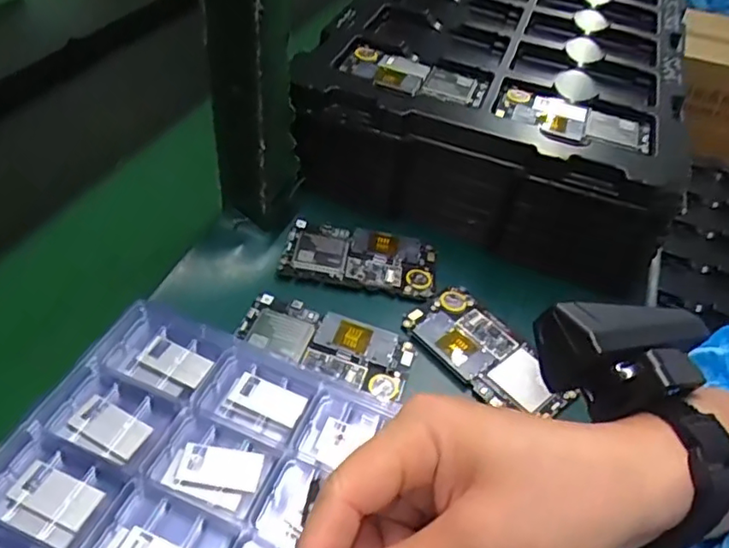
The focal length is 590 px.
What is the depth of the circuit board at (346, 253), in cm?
48.9
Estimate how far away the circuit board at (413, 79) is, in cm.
50.5
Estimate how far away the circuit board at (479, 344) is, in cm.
43.3
